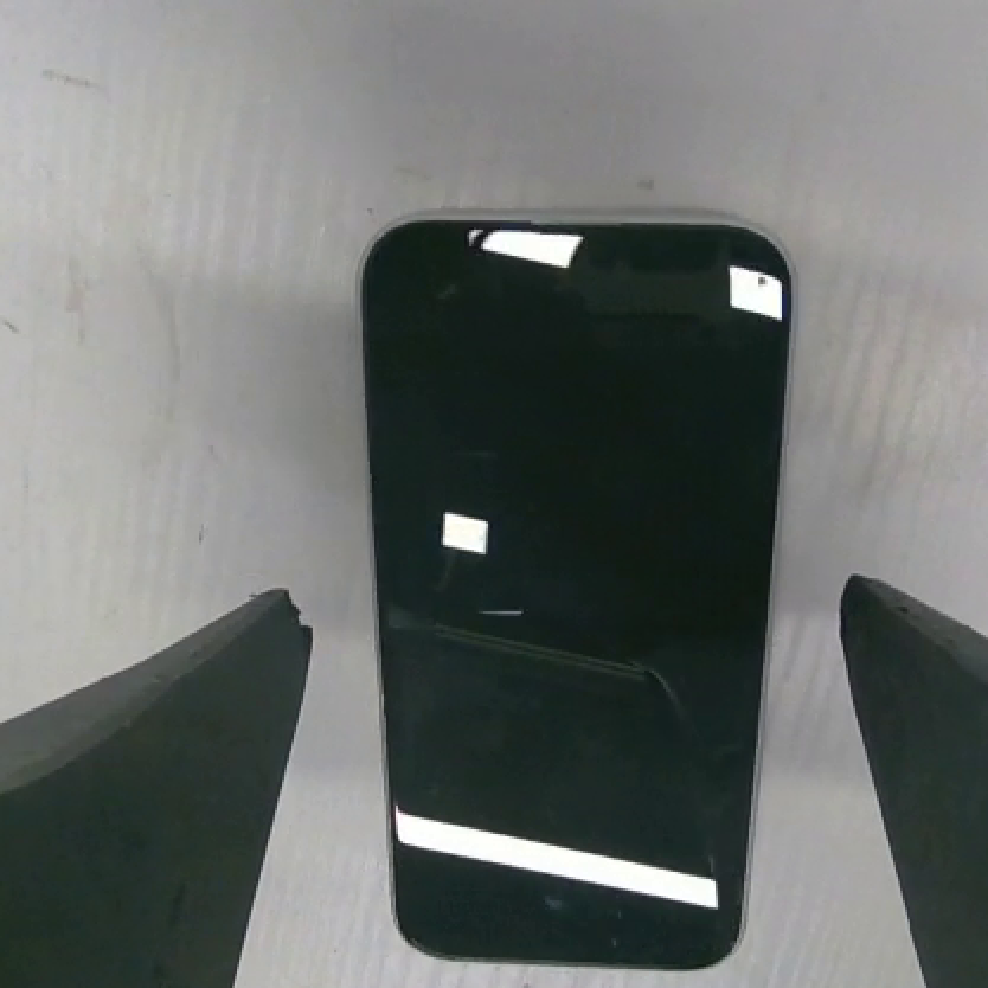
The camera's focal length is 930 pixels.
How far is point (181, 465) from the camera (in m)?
0.17
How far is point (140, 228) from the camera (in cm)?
15.6
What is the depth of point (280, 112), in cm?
15.1
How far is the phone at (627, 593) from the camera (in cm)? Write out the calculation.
Real size ≈ 7.1 cm
Edges: (374, 591), (767, 595)
Apparent size = √((767 - 374)² + (595 - 591)²) = 393 px
Distance from the camera = focal length · real size / apparent size = 930 · 7.1 / 393 = 16.8 cm
